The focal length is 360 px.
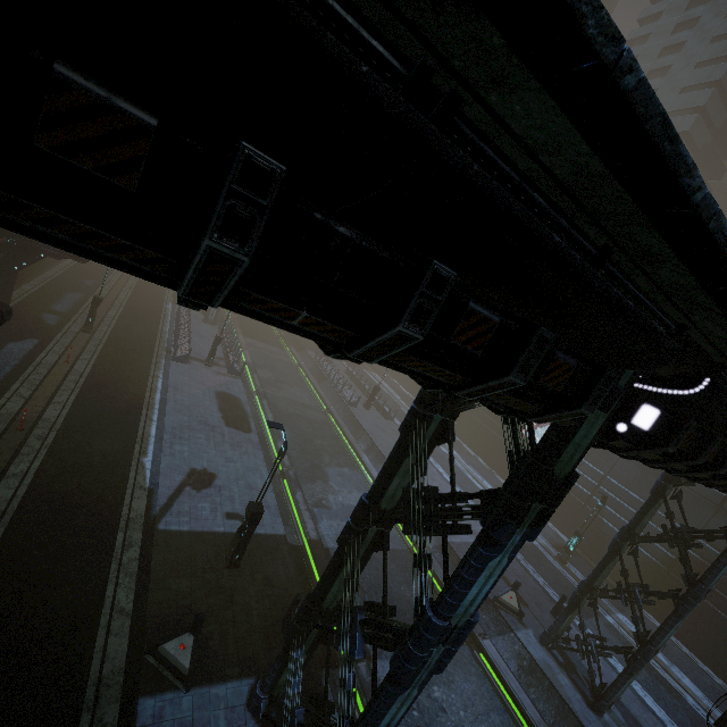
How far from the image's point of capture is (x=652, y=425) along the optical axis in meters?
5.13

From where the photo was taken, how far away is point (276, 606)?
12.2 metres

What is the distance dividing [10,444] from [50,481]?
228cm

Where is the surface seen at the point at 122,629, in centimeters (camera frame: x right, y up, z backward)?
(-634, -700, -955)

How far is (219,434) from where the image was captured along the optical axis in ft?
64.8

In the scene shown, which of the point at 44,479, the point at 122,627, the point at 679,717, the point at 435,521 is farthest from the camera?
the point at 679,717

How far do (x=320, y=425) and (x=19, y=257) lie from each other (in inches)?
838

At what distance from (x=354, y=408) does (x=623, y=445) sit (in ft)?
93.8

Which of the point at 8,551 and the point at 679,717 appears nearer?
the point at 8,551

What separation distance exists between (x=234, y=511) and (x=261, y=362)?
74.9ft

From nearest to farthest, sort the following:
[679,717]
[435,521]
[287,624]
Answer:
[435,521] → [287,624] → [679,717]

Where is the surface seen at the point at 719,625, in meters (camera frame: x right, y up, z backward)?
(20.73, -15.24, -21.16)

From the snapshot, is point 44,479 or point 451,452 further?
point 44,479

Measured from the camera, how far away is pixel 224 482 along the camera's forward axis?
54.1ft

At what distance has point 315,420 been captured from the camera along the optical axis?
29828mm

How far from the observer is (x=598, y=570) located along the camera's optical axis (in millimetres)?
15445

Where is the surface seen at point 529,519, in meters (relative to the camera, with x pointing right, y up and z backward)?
(2.53, -2.38, -5.53)

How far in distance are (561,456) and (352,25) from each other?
17.5ft

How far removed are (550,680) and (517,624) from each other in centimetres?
233

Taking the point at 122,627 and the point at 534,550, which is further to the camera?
the point at 534,550

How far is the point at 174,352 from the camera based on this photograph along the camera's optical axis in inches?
987

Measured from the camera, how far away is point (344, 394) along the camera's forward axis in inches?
1375

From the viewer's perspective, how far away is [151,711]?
837cm
